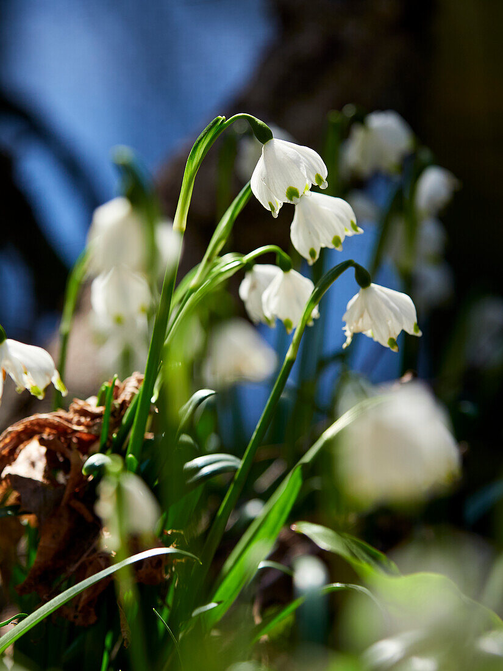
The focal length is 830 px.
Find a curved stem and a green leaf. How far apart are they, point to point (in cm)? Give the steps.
Curved stem: at (267, 415), depth ≈ 23.6 cm
Green leaf: at (272, 521), depth ≈ 25.3 cm
Gap across the image ≈ 3.4 cm
Depth gap = 25.3 − 23.6 = 1.7 cm
Distance = √(gap across the image² + depth gap²) = √(3.4² + 1.7²) = 3.8 cm
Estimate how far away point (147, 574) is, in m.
0.236
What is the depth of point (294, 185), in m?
0.221
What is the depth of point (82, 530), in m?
0.251
